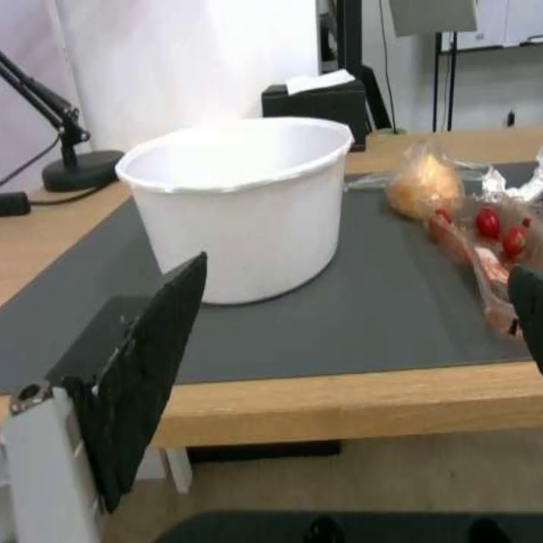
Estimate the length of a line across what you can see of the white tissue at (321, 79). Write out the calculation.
Actual span ≈ 12.5 cm
Opposite edges: (287, 87), (349, 74)
Apparent span = √((349 − 287)² + (87 − 74)²) = 63 px
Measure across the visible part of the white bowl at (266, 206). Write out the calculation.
Actual span ≈ 17.9 cm
Opposite edges: (145, 227), (342, 194)
Apparent span = √((342 − 145)² + (227 − 194)²) = 200 px
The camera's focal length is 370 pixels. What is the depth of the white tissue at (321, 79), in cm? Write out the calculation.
Depth = focal length × actual span / apparent span = 370 × 12.5 / 63 = 73.4 cm
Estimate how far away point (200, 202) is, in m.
0.29
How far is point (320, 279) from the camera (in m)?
0.37
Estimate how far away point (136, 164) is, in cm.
37.9
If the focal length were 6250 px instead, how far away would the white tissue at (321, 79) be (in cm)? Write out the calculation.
Depth = focal length × actual span / apparent span = 6250 × 12.5 / 63 = 1240.1 cm
